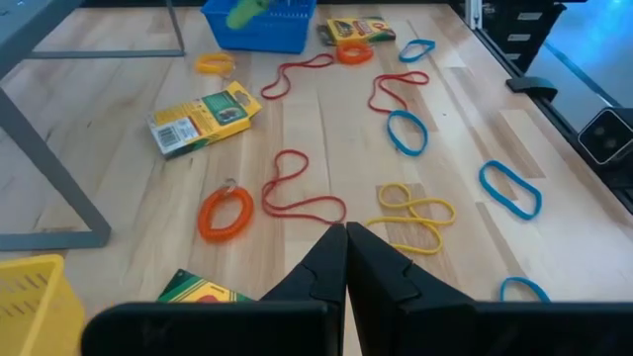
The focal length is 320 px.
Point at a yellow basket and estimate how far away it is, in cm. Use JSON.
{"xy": [43, 312], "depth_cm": 17.1}
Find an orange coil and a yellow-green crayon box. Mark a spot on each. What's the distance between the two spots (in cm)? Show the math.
Orange coil: pixel (214, 235), depth ≈ 26.5 cm
Yellow-green crayon box: pixel (201, 122), depth ≈ 34.9 cm
Gap across the image ≈ 11.7 cm
Depth gap = 34.9 − 26.5 = 8.4 cm
Distance = √(gap across the image² + depth gap²) = √(11.7² + 8.4²) = 14.4 cm
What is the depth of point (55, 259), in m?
0.192
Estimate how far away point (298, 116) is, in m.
0.378
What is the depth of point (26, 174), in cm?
31.0
